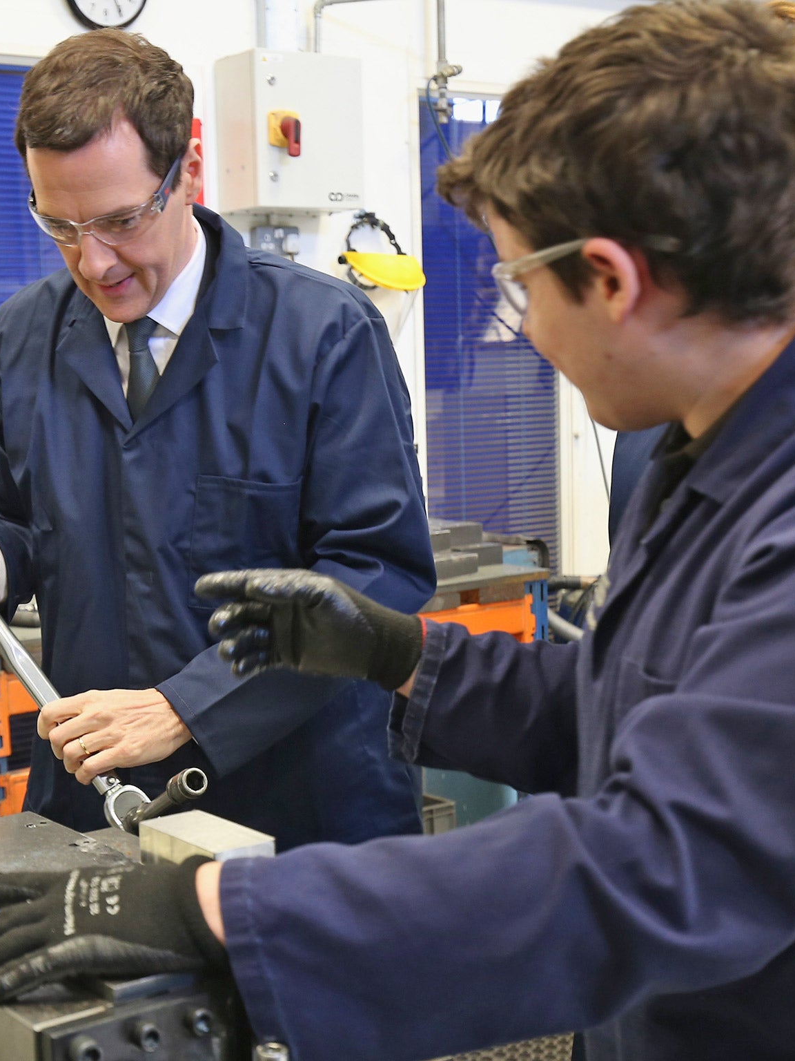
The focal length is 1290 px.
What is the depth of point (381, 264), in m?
3.643
